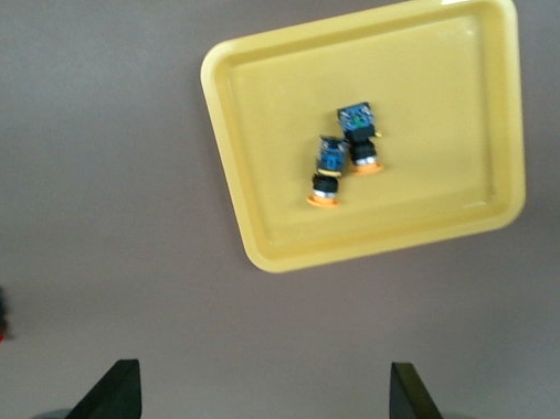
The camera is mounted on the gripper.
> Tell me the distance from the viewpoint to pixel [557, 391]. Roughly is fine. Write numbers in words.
fifty-nine centimetres
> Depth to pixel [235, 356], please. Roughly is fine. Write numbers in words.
fifty-eight centimetres
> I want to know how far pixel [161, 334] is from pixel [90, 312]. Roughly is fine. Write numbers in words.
ten centimetres
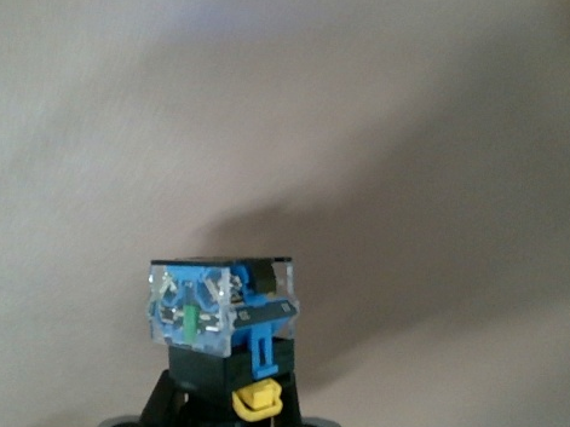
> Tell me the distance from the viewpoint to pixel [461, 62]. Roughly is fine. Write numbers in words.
fifteen centimetres
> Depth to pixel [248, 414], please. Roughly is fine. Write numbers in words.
twelve centimetres
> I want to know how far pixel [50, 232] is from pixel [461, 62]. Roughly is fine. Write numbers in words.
fifteen centimetres
